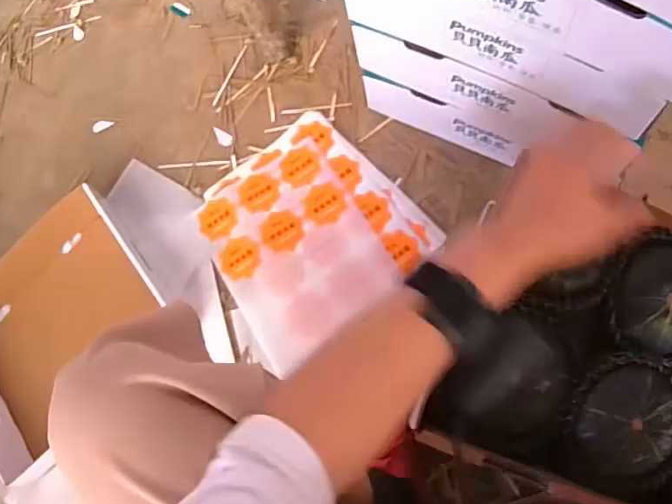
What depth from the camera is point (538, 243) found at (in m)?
0.33

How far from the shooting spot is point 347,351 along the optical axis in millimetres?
321

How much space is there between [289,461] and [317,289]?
1.411 ft

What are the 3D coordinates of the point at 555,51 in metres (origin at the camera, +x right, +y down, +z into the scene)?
(0.205, -0.194, 0.455)

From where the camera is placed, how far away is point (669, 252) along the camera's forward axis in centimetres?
41.7

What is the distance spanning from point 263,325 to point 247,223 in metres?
0.14

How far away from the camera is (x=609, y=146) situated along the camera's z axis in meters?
0.36

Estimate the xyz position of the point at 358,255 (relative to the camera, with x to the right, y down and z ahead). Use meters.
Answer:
(0.029, 0.004, 0.695)

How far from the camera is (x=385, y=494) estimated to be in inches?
21.81

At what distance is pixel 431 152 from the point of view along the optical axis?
0.72m

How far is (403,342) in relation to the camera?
12.55 inches

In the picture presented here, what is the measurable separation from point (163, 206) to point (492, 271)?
56.5 centimetres

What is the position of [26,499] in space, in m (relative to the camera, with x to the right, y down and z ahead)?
(-0.458, 0.348, 0.626)

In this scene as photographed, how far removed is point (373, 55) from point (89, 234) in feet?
1.71

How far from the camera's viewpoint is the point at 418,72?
24.48 inches

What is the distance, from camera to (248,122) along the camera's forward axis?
78.7cm
